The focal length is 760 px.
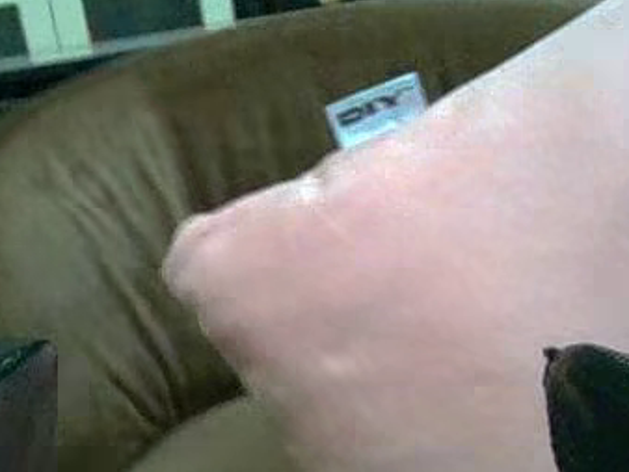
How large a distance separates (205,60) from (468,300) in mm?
591

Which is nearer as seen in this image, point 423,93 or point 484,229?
point 484,229

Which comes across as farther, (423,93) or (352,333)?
(423,93)

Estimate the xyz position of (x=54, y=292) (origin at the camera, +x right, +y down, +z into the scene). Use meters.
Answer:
(-0.205, 0.045, 0.583)

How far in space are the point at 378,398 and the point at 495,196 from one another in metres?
0.071

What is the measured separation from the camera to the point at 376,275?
9.15 inches

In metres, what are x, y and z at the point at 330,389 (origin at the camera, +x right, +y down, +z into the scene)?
(0.005, 0.048, 0.235)

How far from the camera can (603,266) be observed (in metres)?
0.230

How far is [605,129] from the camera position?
241 mm

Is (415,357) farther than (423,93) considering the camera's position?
No

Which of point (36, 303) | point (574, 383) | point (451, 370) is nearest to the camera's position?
point (574, 383)

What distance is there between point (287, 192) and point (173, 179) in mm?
472

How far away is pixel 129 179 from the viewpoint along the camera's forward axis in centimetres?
67.6

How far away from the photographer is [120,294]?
0.636 m

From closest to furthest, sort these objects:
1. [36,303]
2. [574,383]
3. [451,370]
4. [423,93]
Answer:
[574,383]
[451,370]
[36,303]
[423,93]

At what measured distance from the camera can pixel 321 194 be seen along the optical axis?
0.242 meters

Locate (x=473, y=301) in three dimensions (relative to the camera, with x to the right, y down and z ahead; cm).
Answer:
(4.7, 2.0, 22.7)

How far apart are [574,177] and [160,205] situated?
49.9 cm

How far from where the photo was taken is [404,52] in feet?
2.548

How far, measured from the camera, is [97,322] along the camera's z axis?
24.07 inches

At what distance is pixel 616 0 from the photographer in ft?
0.880

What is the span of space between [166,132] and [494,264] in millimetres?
533

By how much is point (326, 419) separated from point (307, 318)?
0.032m
